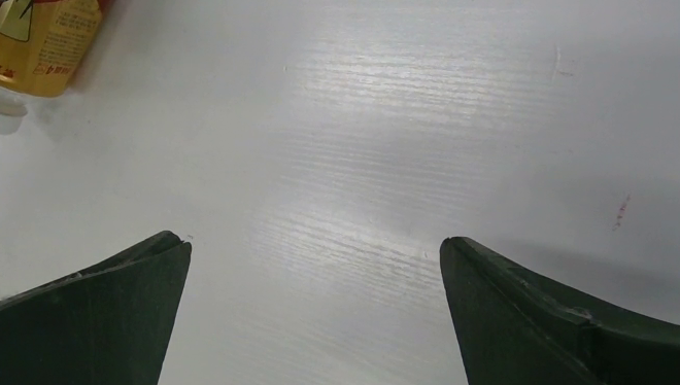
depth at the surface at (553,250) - 21 cm
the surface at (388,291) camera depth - 24 cm
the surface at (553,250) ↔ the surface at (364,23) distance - 15 cm
